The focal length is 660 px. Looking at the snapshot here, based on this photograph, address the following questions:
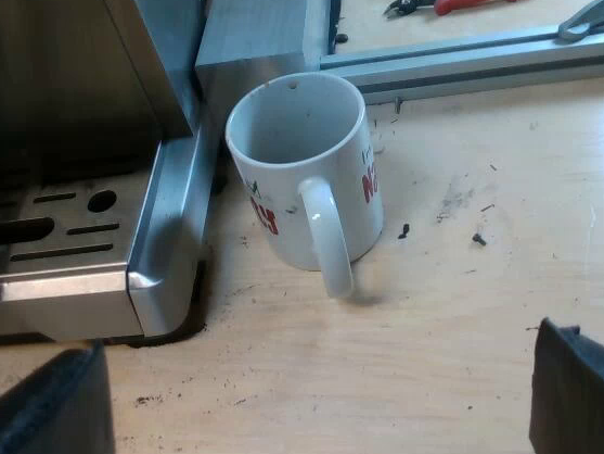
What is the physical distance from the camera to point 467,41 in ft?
1.677

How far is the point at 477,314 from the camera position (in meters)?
0.386

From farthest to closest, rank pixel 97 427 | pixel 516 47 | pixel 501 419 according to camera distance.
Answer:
1. pixel 516 47
2. pixel 501 419
3. pixel 97 427

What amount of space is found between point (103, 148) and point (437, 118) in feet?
0.808

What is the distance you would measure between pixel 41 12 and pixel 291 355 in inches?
9.79

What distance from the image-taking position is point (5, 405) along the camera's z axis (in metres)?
0.081

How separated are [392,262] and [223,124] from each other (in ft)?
0.562

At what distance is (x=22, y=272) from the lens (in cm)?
40.3

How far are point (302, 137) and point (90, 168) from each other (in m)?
0.146

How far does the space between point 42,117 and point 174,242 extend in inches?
5.32

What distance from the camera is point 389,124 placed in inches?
20.25

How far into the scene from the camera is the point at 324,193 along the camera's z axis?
1.159ft

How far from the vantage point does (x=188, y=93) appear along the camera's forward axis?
1.516ft

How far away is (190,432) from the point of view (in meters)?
0.374

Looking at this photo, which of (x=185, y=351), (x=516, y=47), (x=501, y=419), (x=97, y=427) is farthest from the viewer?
(x=516, y=47)

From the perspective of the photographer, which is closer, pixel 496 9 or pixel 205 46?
pixel 205 46

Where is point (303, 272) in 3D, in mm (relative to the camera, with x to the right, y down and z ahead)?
(1, 30, 435)

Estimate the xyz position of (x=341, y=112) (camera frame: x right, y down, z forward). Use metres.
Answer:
(0.024, -0.071, 0.411)

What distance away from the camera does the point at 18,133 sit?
46.4cm

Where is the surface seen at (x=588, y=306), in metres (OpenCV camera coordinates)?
(0.162, 0.045, 0.375)

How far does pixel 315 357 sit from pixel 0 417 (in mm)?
319

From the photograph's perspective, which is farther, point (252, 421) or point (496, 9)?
point (496, 9)

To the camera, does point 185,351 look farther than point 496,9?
No
